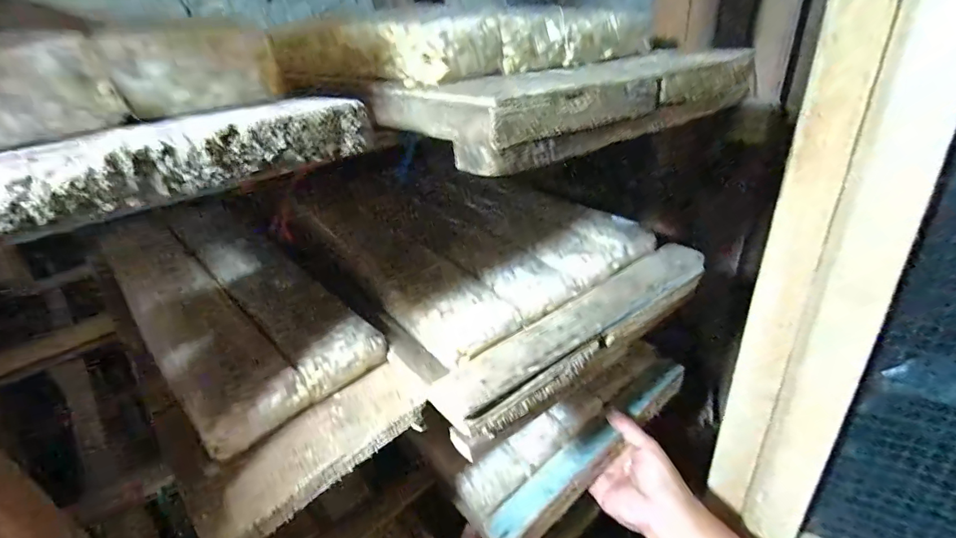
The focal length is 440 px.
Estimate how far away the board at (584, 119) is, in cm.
31.2
